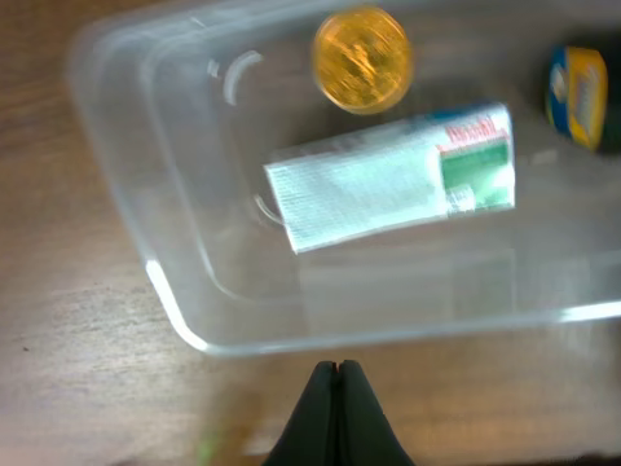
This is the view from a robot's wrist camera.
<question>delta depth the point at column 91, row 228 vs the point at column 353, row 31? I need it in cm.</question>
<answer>12.1 centimeters</answer>
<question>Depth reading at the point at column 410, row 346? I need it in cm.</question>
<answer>29.4 centimeters</answer>
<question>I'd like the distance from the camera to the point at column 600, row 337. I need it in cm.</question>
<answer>27.0 centimeters</answer>
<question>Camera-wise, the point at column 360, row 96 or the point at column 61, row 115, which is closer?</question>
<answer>The point at column 360, row 96</answer>
